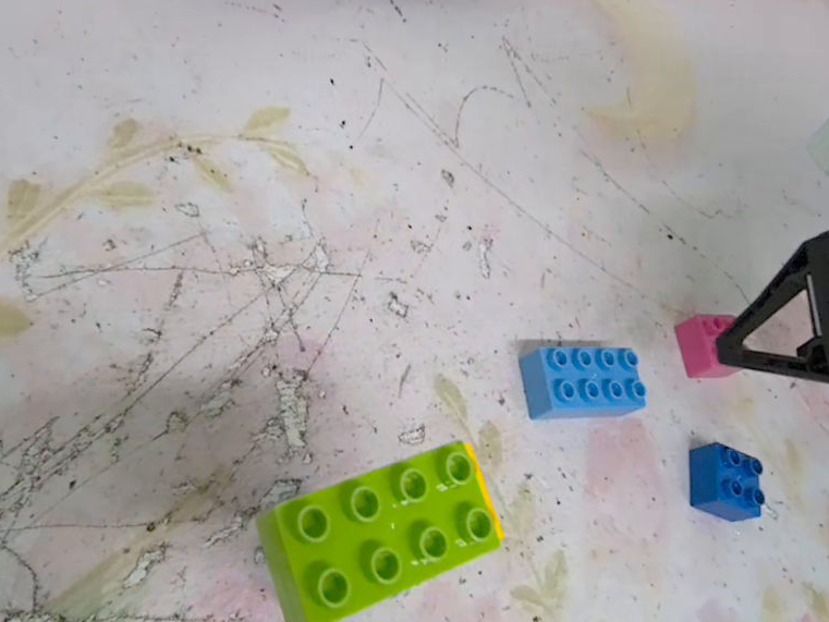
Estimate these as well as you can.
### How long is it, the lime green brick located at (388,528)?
approximately 6.7 cm

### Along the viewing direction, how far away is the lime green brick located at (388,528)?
approximately 20.4 cm

